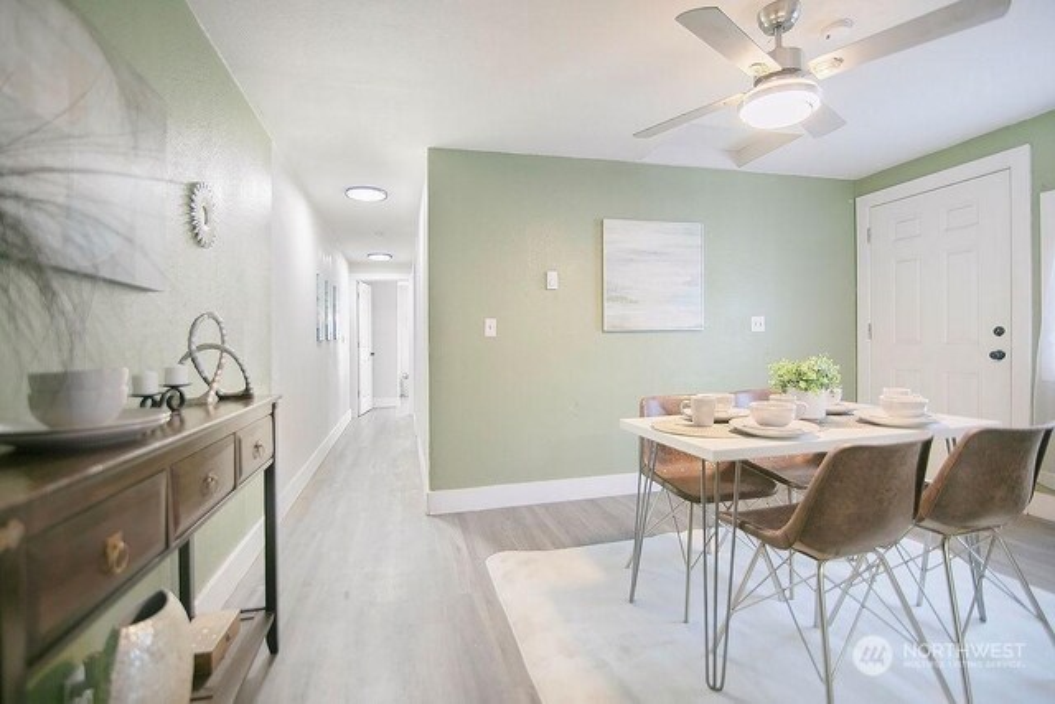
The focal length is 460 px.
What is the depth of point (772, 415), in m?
1.443
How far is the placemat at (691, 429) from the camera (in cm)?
152.7
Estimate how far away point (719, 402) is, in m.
1.802
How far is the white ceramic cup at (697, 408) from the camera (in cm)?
154.7
